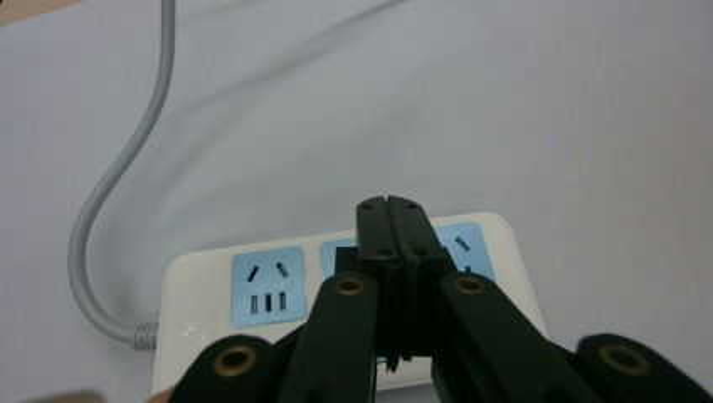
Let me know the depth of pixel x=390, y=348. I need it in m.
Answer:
0.075 metres
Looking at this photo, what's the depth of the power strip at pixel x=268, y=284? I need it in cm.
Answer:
17.0 centimetres
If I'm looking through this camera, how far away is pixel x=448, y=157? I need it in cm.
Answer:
23.2 centimetres
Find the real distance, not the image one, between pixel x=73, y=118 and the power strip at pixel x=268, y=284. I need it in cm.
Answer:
21.2 centimetres
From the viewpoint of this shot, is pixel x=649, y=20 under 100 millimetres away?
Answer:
no
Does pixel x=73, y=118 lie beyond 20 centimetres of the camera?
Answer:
yes
